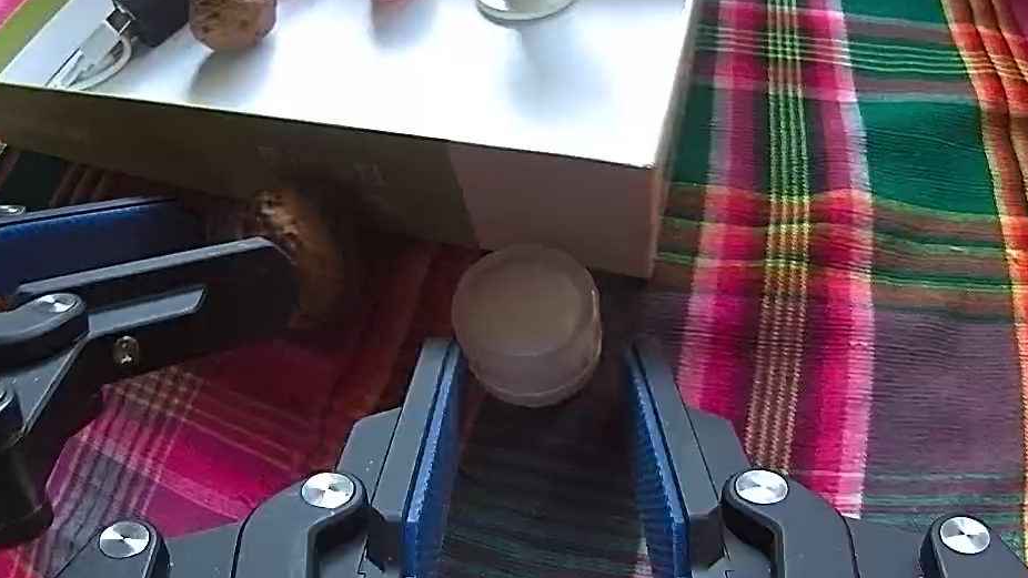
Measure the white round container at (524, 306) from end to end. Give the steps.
Physical size: about 3.0 cm
Endpoints: (526, 245), (526, 406)
Size in the image = 406 - 245 = 161 px
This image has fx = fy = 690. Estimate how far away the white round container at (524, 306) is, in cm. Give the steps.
Distance = focal length * physical size / size in the image = 690 * 3.0 / 161 = 12.9 cm
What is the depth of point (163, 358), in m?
0.094
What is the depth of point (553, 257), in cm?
12.7
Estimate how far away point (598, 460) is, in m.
0.119
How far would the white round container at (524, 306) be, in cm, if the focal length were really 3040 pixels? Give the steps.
Distance = focal length * physical size / size in the image = 3040 * 3.0 / 161 = 56.6 cm
